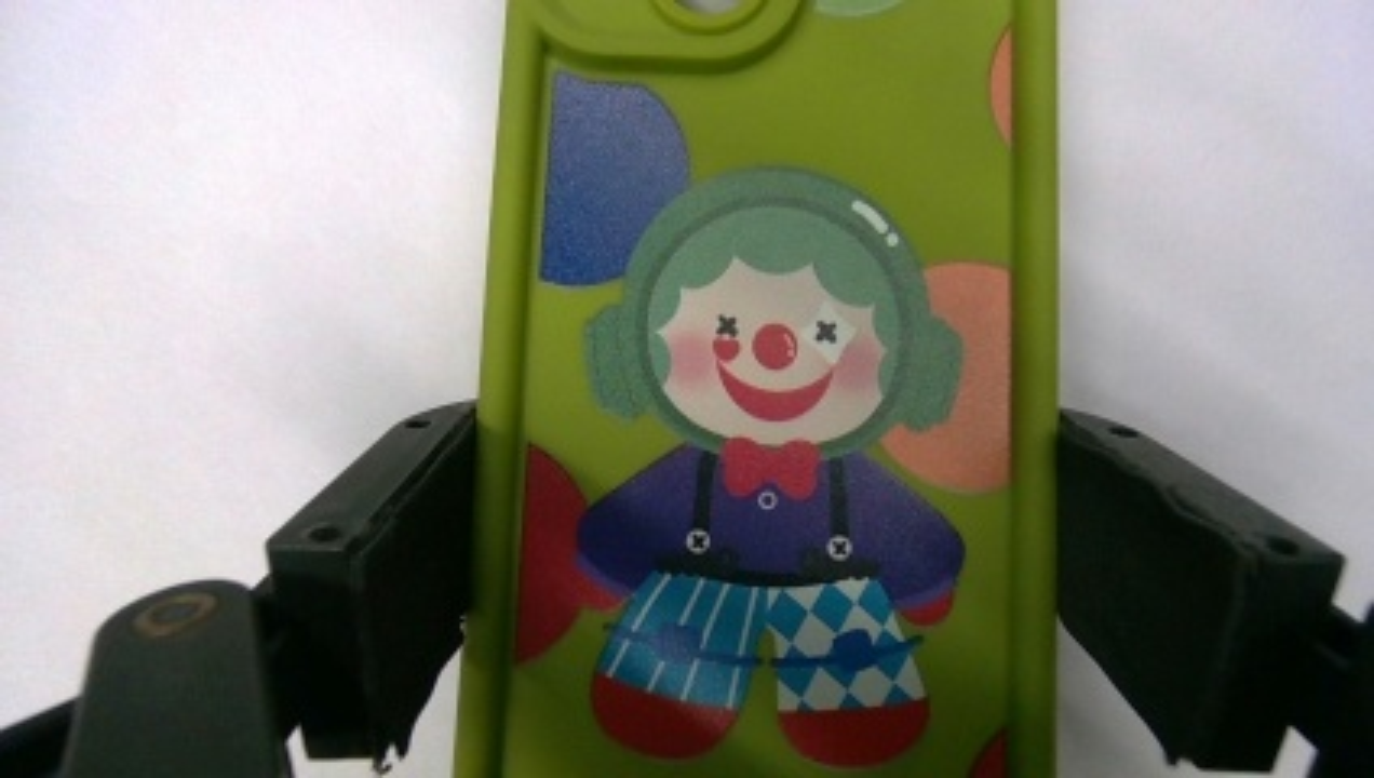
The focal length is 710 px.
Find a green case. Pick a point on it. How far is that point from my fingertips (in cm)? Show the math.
Where the fingertips would meet: pixel (742, 430), depth ≈ 11.2 cm
Green case: pixel (769, 406), depth ≈ 8.0 cm
Forward = object depth - fingertip depth = 8.0 - 11.2 = -3.2 cm
Right of the fingertips ≈ 0.1 cm
Down from the fingertips ≈ -0.5 cm
Distance = √(forward² + right² + down²) = √((-3.2)² + 0.1² + (-0.5)²) = 3.2 cm
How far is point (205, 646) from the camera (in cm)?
5.3
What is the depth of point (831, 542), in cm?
7.8
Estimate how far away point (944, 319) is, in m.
0.080
